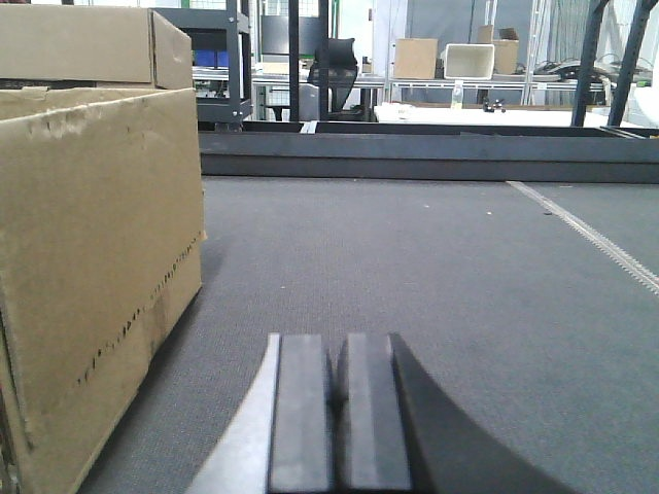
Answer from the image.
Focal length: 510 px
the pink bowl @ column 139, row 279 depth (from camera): Not visible
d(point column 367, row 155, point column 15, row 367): 787 millimeters
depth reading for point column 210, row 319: 473 millimeters
